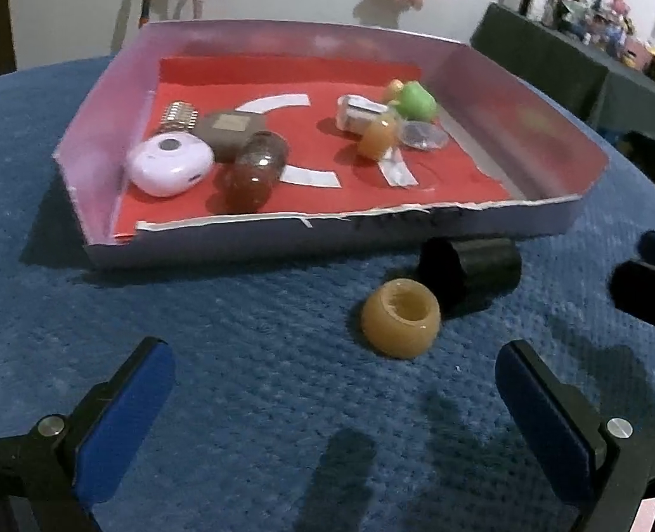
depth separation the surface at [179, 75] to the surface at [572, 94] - 63.8 centimeters
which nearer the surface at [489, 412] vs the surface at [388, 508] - the surface at [388, 508]
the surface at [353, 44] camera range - 32.5 centimeters
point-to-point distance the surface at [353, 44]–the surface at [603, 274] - 29.3 centimeters
